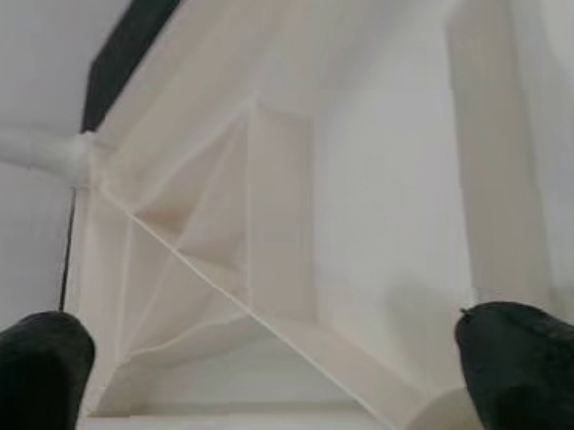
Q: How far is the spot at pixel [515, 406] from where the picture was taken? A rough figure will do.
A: 0.08 metres, roughly.
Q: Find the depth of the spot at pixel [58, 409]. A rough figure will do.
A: I'd say 0.08 metres.
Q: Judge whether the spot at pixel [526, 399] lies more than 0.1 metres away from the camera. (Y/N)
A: N.
